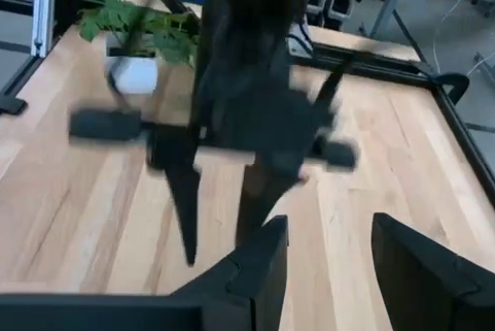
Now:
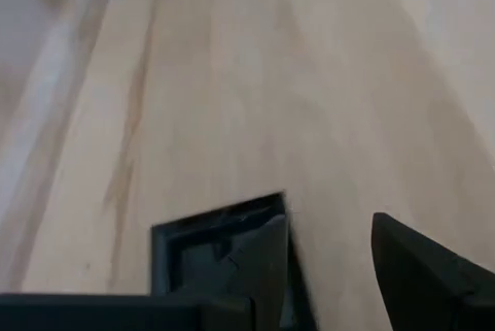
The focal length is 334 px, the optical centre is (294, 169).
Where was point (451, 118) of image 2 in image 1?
[325, 280]
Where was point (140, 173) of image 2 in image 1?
[167, 272]
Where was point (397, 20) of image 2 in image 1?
[317, 212]
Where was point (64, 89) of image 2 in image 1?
[120, 197]
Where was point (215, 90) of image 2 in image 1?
[214, 228]
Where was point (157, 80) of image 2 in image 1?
hidden
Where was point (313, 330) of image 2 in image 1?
out of view
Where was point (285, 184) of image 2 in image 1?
hidden
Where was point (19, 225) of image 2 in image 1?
[93, 287]
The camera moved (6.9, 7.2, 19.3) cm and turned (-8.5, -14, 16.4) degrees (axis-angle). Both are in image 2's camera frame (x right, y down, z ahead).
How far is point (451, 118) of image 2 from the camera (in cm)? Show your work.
Same point in image 1: (325, 280)
Lens distortion: small
Corrected for the turn = (325, 280) rotated by (8.5, 14, -16.4) degrees = (432, 208)
Shift in y = 208 - 118 = 90 px
Pixels from centre = 208 - 169 = 39 px
Depth = (focal length * move down - pixels from centre * move ahead) / shift = (334 * 7.2 - 39 * 19.3) / 90 = (2404.8 - 752.7) / 90 = 1652.1 / 90 = 18.4 cm
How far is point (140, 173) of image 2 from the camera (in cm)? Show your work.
Same point in image 1: (167, 272)
Lens distortion: small
Corrected for the turn = (167, 272) rotated by (8.5, 14, -16.4) degrees = (280, 234)
Shift in x = 280 - 140 = 140 px
Pixels from centre = 280 - 294 = -14 px
Depth = (focal length * move right - pixels from centre * move ahead) / shift = (334 * 6.9 - (-14) * 19.3) / 140 = (2304.6 - (-270.2)) / 140 = 2574.8 / 140 = 18.4 cm
